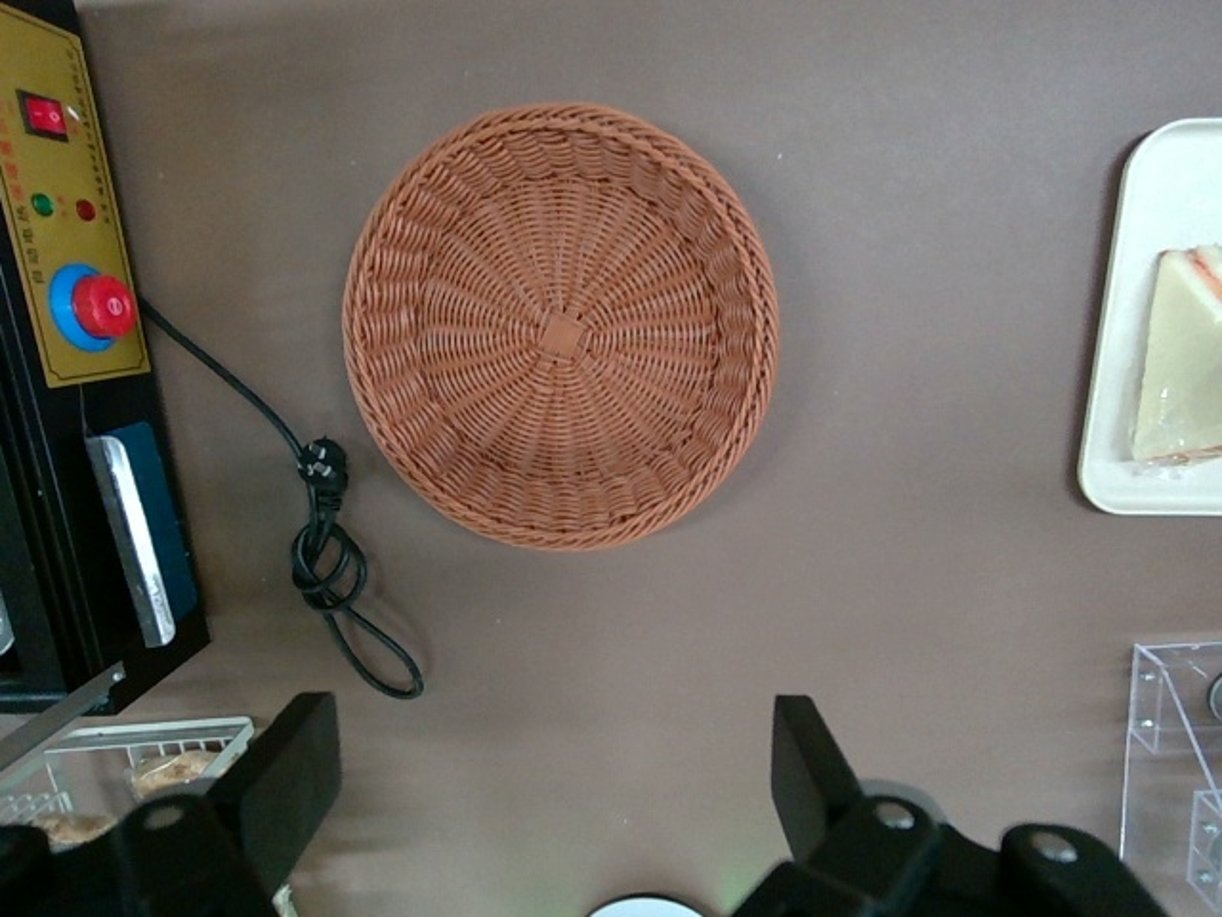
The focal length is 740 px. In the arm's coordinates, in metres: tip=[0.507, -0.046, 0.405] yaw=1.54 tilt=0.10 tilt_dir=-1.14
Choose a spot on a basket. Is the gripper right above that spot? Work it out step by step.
Basket: pixel (558, 325)
Where the gripper would land: (644, 428)
Offset right in the image: about -0.061 m
Offset up in the image: about 0.074 m
Image right, in the arm's axes = (cos(yaw), sin(yaw)) = (cos(1.54), sin(1.54)) = (0.031, 1.000)
Image up, in the arm's axes = (-sin(yaw), cos(yaw)) = (-1.000, 0.031)
Move = offset right * image right + offset up * image up = -0.061 * (0.031, 1.000) + 0.074 * (-1.000, 0.031) = (-0.076, -0.059) m
New position = tip + move = (0.507, -0.046) + (-0.076, -0.059) = (0.431, -0.105) m
Length of the move = sqrt((-0.076)^2 + (-0.059)^2) = 0.096 m
Lined up (within 0.02 m)? 0.096 >= 0.02, so no
